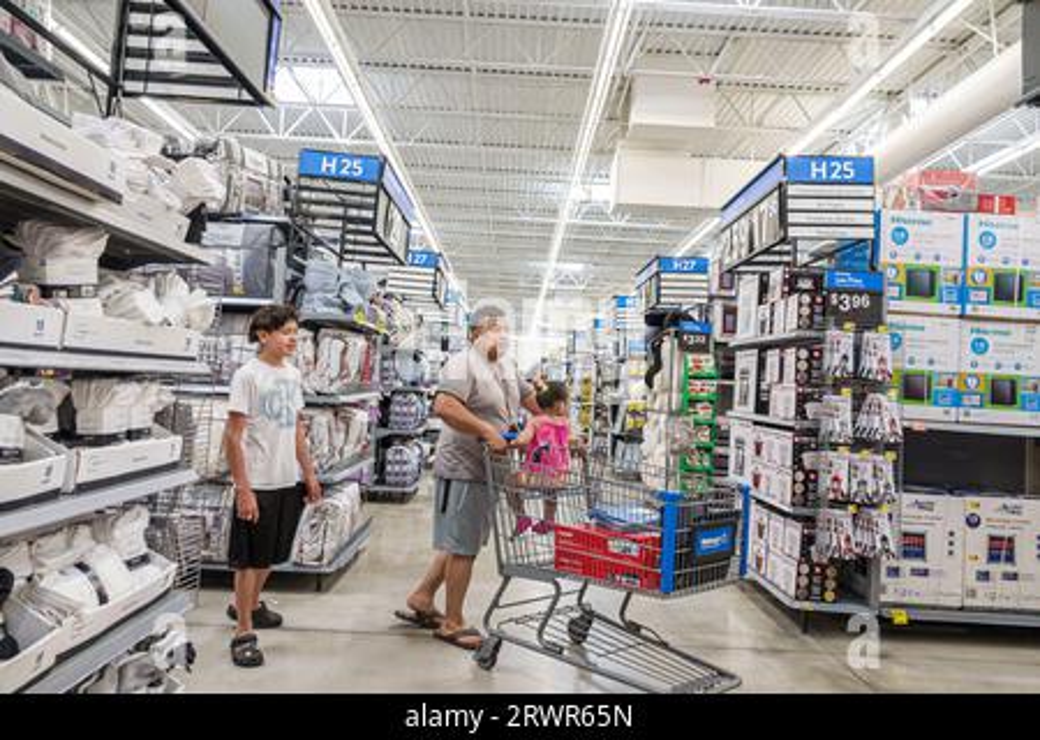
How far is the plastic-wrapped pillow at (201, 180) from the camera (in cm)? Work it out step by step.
Edges: (169, 186), (226, 186)
True span: about 19.9 cm
Apparent span = 226 - 169 = 57 px
Focal length: about 710 px
Distance = focal length * true span / apparent span = 710 * 19.9 / 57 = 247.9 cm
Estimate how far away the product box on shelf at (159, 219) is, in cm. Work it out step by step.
Edges: (125, 196), (187, 232)
True span: about 23.4 cm
Apparent span = sqrt((187 - 125)^2 + (232 - 196)^2) = 72 px
Distance = focal length * true span / apparent span = 710 * 23.4 / 72 = 230.8 cm
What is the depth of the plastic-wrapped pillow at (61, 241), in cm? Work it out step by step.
Edges: (15, 234), (106, 247)
True span: about 25.9 cm
Apparent span = sqrt((106 - 15)^2 + (247 - 234)^2) = 92 px
Distance = focal length * true span / apparent span = 710 * 25.9 / 92 = 199.9 cm
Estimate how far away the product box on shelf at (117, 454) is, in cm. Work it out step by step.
Edges: (67, 470), (183, 440)
True span: about 36.5 cm
Apparent span = sqrt((183 - 67)^2 + (470 - 440)^2) = 120 px
Distance = focal length * true span / apparent span = 710 * 36.5 / 120 = 216.0 cm
